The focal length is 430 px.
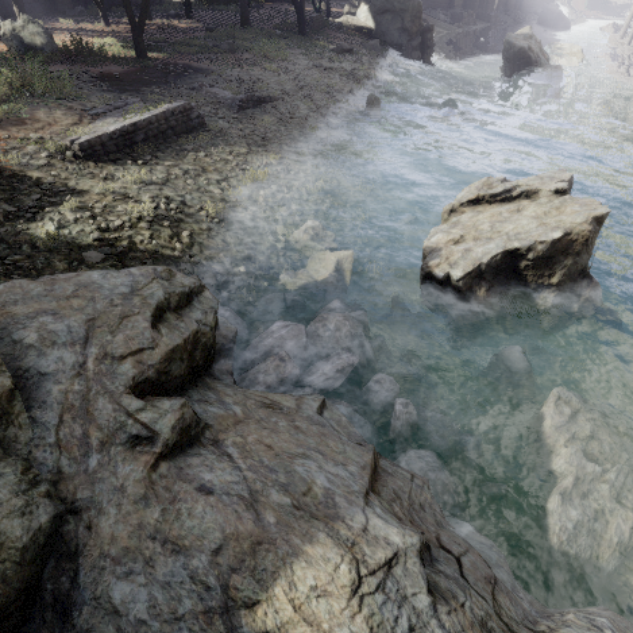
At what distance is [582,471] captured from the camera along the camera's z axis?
543cm

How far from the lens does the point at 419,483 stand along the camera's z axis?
4.41 meters

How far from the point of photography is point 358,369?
6.80 m

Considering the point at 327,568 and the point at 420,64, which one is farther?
the point at 420,64

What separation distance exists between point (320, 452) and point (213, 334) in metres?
2.27

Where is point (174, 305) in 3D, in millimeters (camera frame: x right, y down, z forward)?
(-1694, -126, 5309)

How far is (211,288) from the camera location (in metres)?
7.64

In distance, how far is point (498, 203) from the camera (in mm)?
8474

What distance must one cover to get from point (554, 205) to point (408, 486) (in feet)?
19.8

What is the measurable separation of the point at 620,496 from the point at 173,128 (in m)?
11.9

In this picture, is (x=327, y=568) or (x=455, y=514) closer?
(x=327, y=568)

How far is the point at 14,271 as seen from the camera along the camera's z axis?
634 cm

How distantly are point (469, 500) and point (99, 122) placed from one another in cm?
1138

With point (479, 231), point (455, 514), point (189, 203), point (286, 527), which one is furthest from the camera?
point (189, 203)

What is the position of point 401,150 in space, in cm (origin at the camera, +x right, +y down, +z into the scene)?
(304, -587, 1519)

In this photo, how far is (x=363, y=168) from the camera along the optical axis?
13.0m

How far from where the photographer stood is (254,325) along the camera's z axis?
7.35 metres

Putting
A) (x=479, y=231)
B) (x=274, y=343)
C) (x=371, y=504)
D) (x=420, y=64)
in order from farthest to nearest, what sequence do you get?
(x=420, y=64), (x=479, y=231), (x=274, y=343), (x=371, y=504)

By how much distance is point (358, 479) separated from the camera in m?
3.84

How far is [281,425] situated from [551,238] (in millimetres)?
5262

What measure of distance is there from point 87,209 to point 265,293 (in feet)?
11.3

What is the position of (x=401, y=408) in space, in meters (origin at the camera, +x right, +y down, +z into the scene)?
(1.15, 1.23, 5.73)

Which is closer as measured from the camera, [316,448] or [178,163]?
[316,448]
